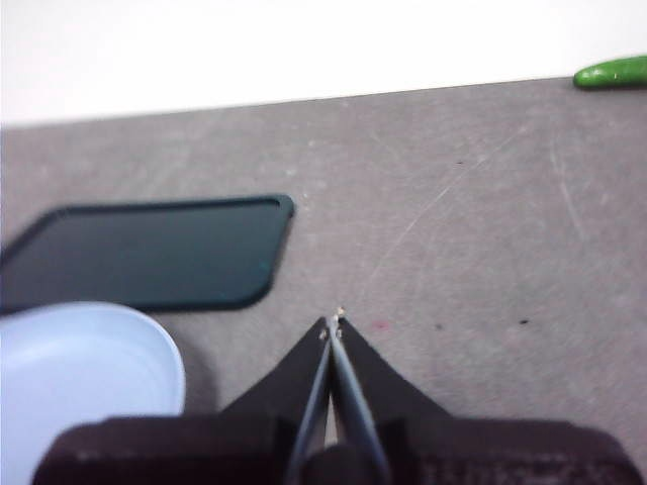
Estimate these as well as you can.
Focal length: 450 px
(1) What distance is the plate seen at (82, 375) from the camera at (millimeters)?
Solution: Close to 298 mm.
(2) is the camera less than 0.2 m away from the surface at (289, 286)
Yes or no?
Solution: no
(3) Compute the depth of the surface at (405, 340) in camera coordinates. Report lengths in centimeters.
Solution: 29.1 cm.
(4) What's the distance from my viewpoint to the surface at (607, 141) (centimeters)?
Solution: I'd estimate 50.0 cm.
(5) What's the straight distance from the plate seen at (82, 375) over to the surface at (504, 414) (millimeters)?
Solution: About 259 mm, straight-line.
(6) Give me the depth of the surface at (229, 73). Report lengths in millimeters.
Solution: It's 750 mm away.
